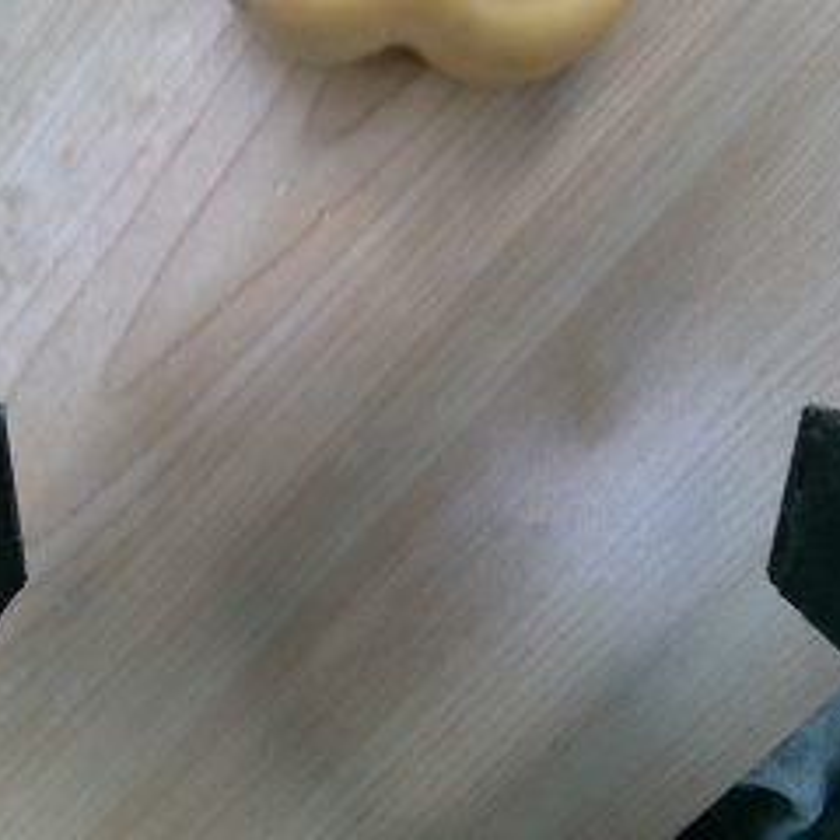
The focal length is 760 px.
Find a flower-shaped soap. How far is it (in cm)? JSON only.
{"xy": [498, 43], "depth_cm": 8.8}
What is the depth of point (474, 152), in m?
0.11
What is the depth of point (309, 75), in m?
0.11
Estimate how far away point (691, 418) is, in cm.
12.0
